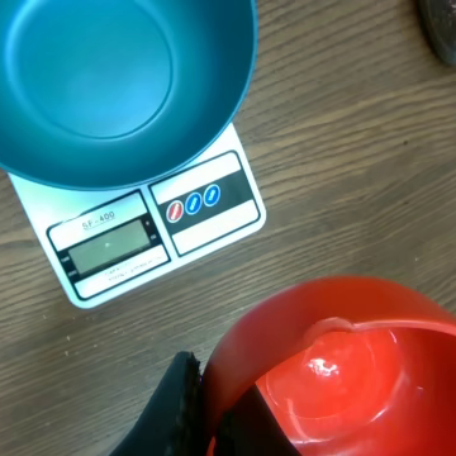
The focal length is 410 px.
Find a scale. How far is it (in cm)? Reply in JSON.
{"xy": [119, 236], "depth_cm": 27.9}
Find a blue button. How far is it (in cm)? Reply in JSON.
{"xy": [212, 191], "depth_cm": 29.2}
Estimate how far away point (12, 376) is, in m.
0.284
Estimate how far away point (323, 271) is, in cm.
33.2
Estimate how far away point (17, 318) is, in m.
0.284
